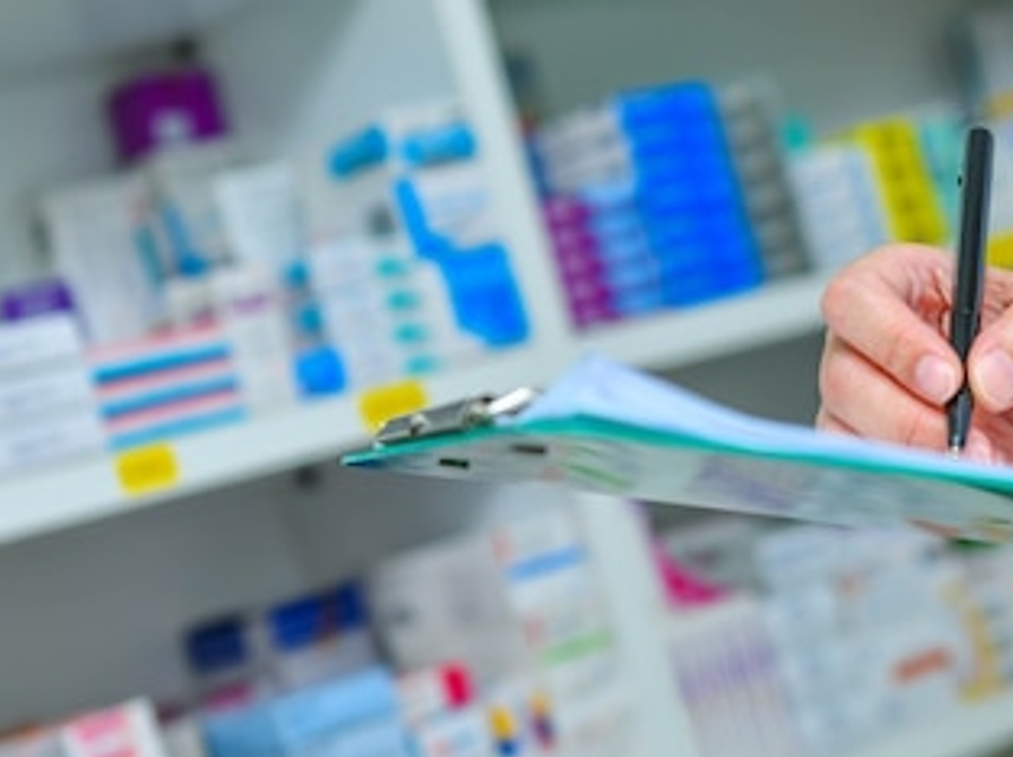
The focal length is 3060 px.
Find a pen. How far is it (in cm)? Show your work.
Pixel: (969, 279)
Edges: (956, 454), (979, 127)
Span in pixels = sqrt((979 - 956)**2 + (454 - 127)**2) = 328 px
Physical span ~ 10.8 cm
Depth = focal length * physical span / span in pixels = 3060 * 10.8 / 328 = 100.8 cm
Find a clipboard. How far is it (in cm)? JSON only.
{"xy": [762, 467], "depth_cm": 83.0}
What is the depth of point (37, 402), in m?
1.48
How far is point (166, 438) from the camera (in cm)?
152.1
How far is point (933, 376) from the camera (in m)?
1.00
